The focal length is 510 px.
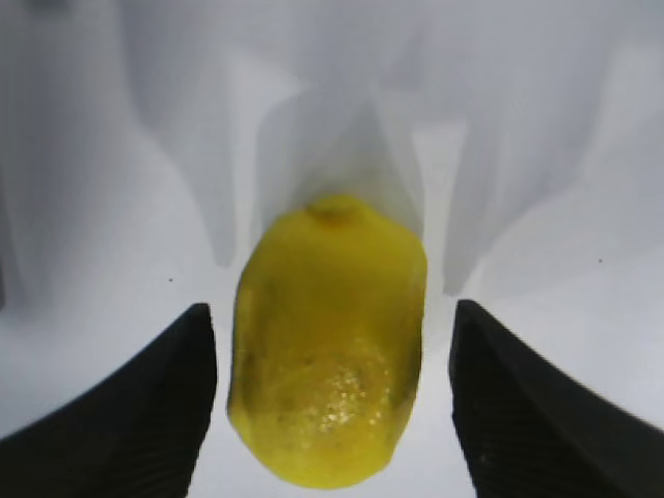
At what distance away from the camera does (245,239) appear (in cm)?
14.0

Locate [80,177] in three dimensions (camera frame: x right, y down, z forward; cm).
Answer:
(-6.9, -1.4, 14.0)

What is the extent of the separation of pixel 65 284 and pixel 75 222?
22mm

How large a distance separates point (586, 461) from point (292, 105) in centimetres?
9.4

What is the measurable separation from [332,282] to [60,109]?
0.086 metres

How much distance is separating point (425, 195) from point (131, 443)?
86mm

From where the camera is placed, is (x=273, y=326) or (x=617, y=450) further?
(x=273, y=326)

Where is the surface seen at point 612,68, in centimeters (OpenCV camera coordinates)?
(6.1, -3.5, 11.2)

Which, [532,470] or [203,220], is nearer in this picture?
[532,470]

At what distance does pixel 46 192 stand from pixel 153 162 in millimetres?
34

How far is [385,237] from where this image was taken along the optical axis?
0.116 m

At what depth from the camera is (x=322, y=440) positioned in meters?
0.109

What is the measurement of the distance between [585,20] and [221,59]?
8.1 centimetres

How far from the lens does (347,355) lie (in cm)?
10.4

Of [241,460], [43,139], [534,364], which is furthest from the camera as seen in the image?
[241,460]

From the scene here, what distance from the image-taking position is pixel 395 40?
11.5 cm

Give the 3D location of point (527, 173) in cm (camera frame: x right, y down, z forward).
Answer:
(4.7, -1.4, 12.3)

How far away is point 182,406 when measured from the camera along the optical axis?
0.317 ft

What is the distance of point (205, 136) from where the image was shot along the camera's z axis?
13.0cm

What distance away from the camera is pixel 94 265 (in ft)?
0.494

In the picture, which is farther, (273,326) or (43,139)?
(43,139)

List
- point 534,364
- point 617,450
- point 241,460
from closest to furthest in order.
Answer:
1. point 617,450
2. point 534,364
3. point 241,460

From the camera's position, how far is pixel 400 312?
108 millimetres
